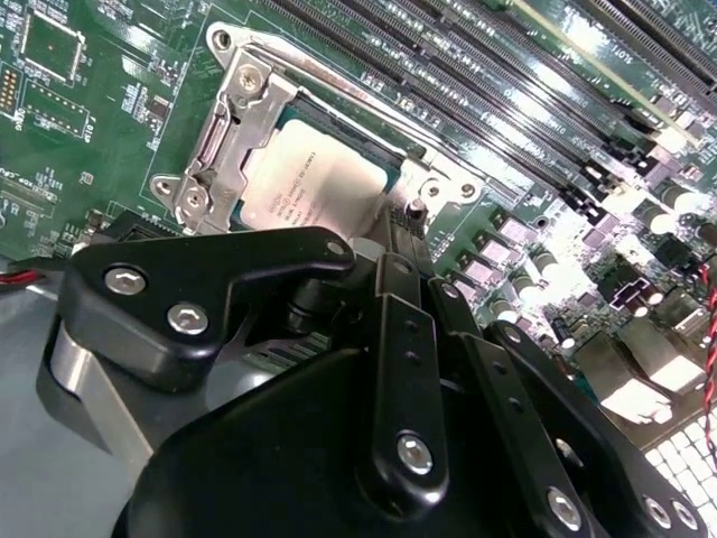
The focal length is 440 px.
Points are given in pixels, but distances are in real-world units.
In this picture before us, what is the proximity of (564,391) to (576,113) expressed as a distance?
0.089m

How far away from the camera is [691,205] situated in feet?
0.497

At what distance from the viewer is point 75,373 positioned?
7.5 centimetres

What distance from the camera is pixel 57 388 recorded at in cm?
7.9

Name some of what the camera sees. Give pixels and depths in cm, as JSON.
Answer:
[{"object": "cover", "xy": [220, 150], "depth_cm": 14.6}, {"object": "cpu", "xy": [319, 185], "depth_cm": 14.9}]

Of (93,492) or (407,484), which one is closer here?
(407,484)

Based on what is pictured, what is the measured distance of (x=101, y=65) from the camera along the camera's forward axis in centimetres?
13.8

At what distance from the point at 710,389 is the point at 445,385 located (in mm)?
132

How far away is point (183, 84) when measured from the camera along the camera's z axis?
141mm

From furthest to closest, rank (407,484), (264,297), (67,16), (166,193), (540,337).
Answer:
(540,337), (166,193), (67,16), (264,297), (407,484)

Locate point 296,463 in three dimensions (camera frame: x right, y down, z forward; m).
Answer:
(-0.009, 0.028, 0.063)

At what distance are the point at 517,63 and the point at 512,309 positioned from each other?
0.298 feet

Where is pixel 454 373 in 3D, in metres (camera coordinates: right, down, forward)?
(0.022, 0.024, 0.098)

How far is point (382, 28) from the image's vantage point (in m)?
0.129

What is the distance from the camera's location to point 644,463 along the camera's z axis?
89 millimetres

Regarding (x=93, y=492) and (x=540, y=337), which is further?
(x=540, y=337)

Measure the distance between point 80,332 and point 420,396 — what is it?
0.057 meters

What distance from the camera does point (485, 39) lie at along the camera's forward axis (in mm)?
130
